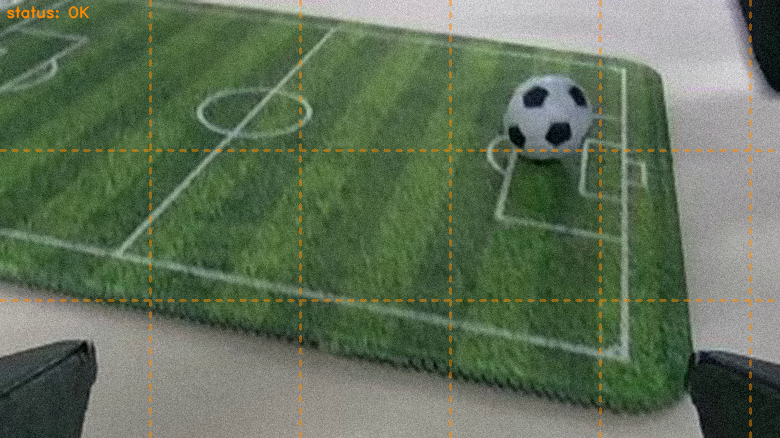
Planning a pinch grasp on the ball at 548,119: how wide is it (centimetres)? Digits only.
2.4
